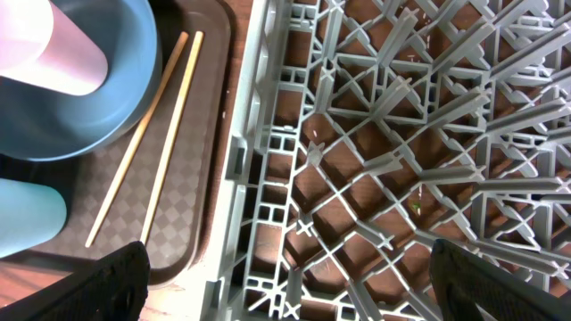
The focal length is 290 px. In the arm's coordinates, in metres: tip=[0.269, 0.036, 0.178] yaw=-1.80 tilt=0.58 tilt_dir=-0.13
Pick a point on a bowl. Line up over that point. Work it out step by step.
Bowl: at (56, 124)
Going straight down, the gripper lands at: (295, 224)
Gap right in the picture ≈ -0.253 m
Gap up in the picture ≈ 0.099 m
Picture right, in the arm's axes = (cos(yaw), sin(yaw)) = (cos(-1.80), sin(-1.80)) = (-0.227, -0.974)
Picture up, in the arm's axes = (-sin(yaw), cos(yaw)) = (0.974, -0.227)
Move = gap right × picture right + gap up × picture up = -0.253 × (-0.227, -0.974) + 0.099 × (0.974, -0.227) = (0.154, 0.224) m
New position = tip + move = (0.269, 0.036) + (0.154, 0.224) = (0.423, 0.260) m
Distance to move = √(0.154² + 0.224²) = 0.272 m
Lined up before the move (within 0.02 m)? 0.272 ≥ 0.02, so no
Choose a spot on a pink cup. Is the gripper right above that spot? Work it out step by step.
Pink cup: at (52, 58)
Going straight down, the gripper lands at: (295, 224)
Gap right in the picture ≈ -0.194 m
Gap up in the picture ≈ 0.133 m
Picture right, in the arm's axes = (cos(yaw), sin(yaw)) = (cos(-1.80), sin(-1.80)) = (-0.227, -0.974)
Picture up, in the arm's axes = (-sin(yaw), cos(yaw)) = (0.974, -0.227)
Move = gap right × picture right + gap up × picture up = -0.194 × (-0.227, -0.974) + 0.133 × (0.974, -0.227) = (0.174, 0.159) m
New position = tip + move = (0.269, 0.036) + (0.174, 0.159) = (0.443, 0.195) m
Distance to move = √(0.174² + 0.159²) = 0.236 m
Lined up (within 0.02 m)? 0.236 ≥ 0.02, so no
